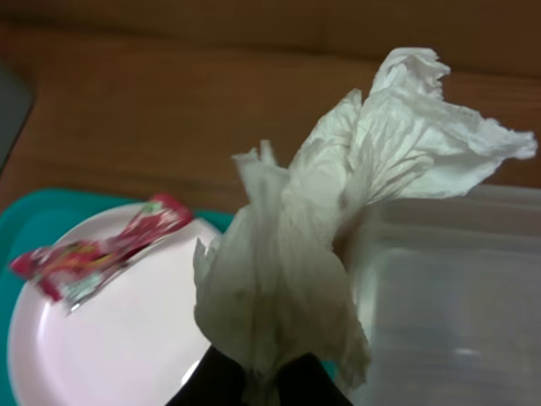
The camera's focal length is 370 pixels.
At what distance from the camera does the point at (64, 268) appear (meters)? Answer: 0.278 m
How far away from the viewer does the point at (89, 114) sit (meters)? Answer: 0.365 m
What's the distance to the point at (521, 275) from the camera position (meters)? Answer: 0.292 m
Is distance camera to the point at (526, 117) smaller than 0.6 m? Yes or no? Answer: yes
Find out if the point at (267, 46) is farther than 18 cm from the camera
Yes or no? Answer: yes
